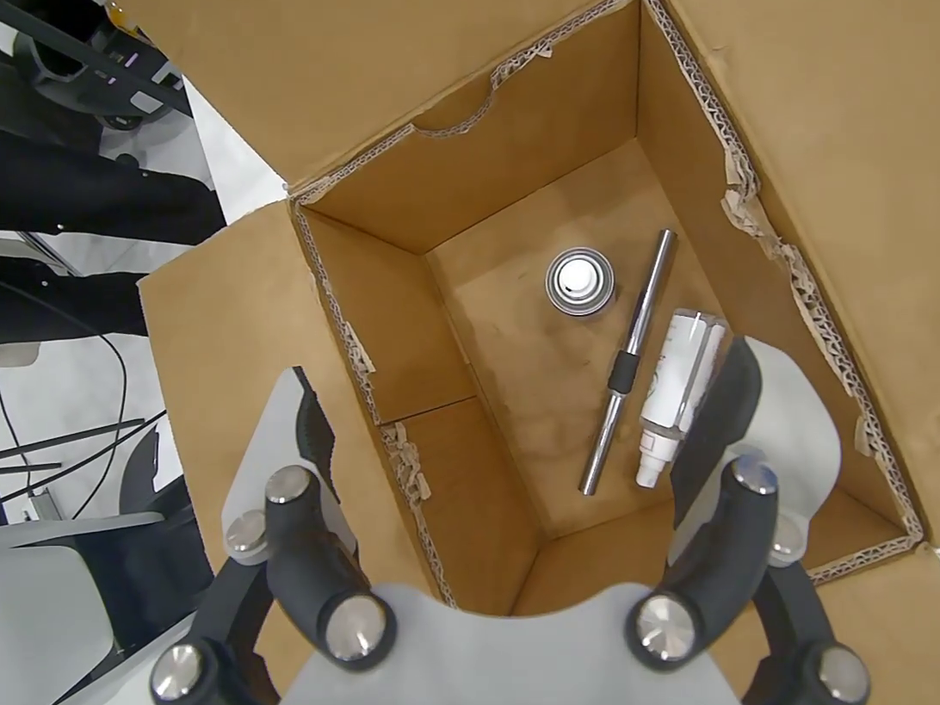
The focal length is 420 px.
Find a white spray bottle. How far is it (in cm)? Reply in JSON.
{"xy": [682, 387], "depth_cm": 30.4}
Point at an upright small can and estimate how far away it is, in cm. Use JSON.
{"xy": [580, 283], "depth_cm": 25.4}
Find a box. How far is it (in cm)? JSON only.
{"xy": [810, 129], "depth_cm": 16.6}
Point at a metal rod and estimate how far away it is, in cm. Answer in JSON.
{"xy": [629, 361], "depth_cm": 33.5}
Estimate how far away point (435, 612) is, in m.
0.061
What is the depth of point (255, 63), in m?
0.206
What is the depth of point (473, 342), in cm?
38.5
